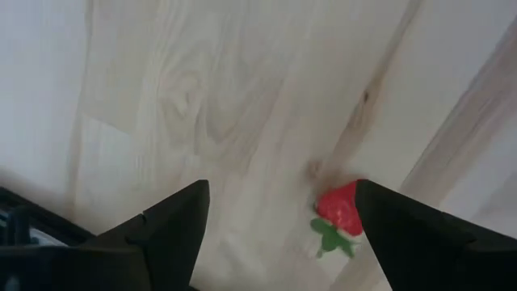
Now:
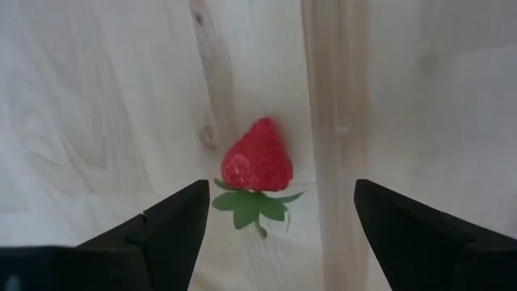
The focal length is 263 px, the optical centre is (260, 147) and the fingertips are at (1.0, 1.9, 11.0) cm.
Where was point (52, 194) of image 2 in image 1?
[160, 135]
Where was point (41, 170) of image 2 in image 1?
[166, 115]
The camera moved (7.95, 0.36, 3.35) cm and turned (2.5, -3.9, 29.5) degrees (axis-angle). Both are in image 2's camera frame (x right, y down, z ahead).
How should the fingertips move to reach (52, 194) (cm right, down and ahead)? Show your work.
In image 1: (160, 135)
Lens distortion: small
Corrected for the turn = (160, 135) rotated by (-2.5, 3.9, -29.5) degrees = (189, 191)
Shift in x = 189 − 52 = 137 px
Pixels from centre = 189 − 260 = -71 px
Depth = (focal length × move right − pixels from centre × move ahead) ÷ shift = (263 × 7.95 − (-71) × 3.35) ÷ 137 = (2090.85 − (-237.85)) ÷ 137 = 2328.7 ÷ 137 = 17.0 cm
Right of the camera ≈ -13.7 cm
Down from the camera ≈ 3.1 cm
Offset = (right, down, depth) − fingertips = (-13.7, 3.1, 17.0) − (1.0, 1.9, 11.0) = (-14.7, 1.2, 6.0) cm
Would closing now pinch that exact spot? no
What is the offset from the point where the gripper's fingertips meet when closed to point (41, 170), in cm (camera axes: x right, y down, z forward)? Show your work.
In image 1: (166, 115)
Lens distortion: small
Corrected for the turn = (166, 115) rotated by (-2.5, 3.9, -29.5) degrees = (184, 171)
Shift in x = 184 − 41 = 143 px
Pixels from centre = 184 − 260 = -76 px
Depth = (focal length × move right − pixels from centre × move ahead) ÷ shift = (263 × 7.95 − (-76) × 3.35) ÷ 143 = (2090.85 − (-254.6)) ÷ 143 = 2345.45 ÷ 143 = 16.4 cm
Right of the camera ≈ -13.9 cm
Down from the camera ≈ 1.4 cm
Offset = (right, down, depth) − fingertips = (-13.9, 1.4, 16.4) − (1.0, 1.9, 11.0) = (-14.9, -0.5, 5.4) cm
Would closing now pinch that exact spot? no
